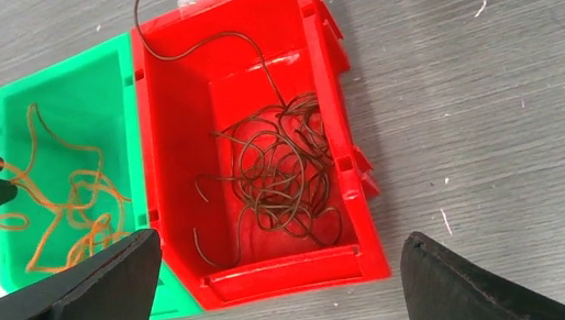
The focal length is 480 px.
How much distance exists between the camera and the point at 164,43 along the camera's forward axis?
1.007ft

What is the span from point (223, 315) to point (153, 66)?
0.172 meters

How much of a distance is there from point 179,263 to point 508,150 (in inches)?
7.98

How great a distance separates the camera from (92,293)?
98 millimetres

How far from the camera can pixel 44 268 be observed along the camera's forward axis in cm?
31.9

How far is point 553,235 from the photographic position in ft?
0.851

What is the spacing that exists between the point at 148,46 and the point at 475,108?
8.04 inches

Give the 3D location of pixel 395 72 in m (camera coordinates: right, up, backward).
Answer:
(0.074, 0.058, -0.316)

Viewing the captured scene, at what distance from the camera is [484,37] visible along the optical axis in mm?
299

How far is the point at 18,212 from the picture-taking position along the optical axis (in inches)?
12.62

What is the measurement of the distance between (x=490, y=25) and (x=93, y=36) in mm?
326

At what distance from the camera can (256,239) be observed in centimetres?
32.3

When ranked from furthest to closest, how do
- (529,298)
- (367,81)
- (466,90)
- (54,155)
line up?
1. (54,155)
2. (367,81)
3. (466,90)
4. (529,298)

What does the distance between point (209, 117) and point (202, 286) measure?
0.415 ft

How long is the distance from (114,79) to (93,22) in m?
0.127

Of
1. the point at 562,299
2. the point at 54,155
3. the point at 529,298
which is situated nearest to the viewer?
the point at 529,298

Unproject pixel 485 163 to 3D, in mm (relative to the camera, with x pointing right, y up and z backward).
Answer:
(121, -2, -282)

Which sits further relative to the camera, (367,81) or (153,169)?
(367,81)

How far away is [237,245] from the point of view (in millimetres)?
326

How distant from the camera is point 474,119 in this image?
29.0 cm

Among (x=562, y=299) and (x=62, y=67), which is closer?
(x=562, y=299)

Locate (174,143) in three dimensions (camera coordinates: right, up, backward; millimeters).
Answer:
(-67, 10, -296)

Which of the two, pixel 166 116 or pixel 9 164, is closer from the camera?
pixel 166 116
